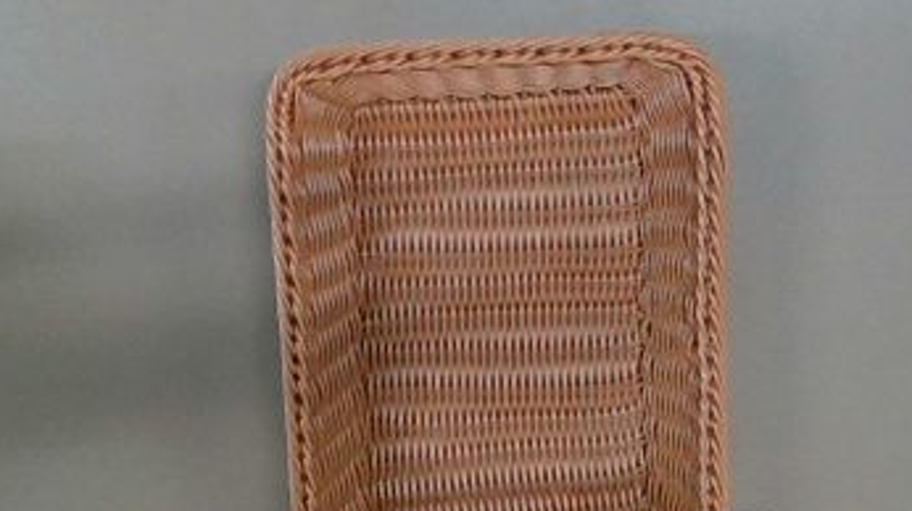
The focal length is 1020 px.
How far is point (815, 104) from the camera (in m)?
0.59
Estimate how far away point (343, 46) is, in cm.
55.8
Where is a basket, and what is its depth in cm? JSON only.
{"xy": [496, 209], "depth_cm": 60.4}
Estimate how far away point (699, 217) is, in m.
0.55
